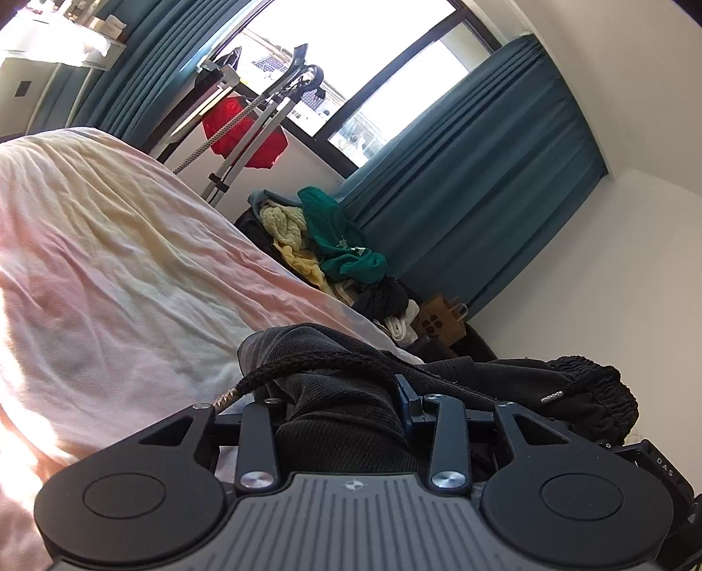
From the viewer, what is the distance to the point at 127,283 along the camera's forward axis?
0.336m

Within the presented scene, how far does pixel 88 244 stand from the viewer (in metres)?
0.307

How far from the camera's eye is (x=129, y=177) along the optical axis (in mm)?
438

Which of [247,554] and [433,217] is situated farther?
[433,217]

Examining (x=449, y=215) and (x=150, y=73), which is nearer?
(x=150, y=73)

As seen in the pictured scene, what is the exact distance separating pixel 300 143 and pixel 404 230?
0.769 m

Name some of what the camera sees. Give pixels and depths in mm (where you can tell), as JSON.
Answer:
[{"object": "red garment", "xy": [246, 128], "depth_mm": 1098}, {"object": "brown paper bag", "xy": [443, 321], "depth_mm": 1887}, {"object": "gathered elastic waistband", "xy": [588, 395], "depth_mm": 208}, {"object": "braided drawstring", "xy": [307, 360]}]

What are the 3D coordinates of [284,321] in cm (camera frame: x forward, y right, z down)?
(58.2, -12.6, 2.8)

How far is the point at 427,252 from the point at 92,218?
1757 mm

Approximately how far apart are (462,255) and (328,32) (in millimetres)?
1635

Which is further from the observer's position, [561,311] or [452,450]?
[561,311]

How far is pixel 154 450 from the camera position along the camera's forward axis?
63 millimetres

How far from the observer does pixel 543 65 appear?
4.599 feet

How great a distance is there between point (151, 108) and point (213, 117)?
0.533 meters

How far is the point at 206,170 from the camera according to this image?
1.427 metres

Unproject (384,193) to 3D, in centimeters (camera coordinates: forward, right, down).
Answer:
(171.0, 16.5, -61.8)

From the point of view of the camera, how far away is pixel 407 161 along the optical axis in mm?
1627

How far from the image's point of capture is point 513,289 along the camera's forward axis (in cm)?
209.1
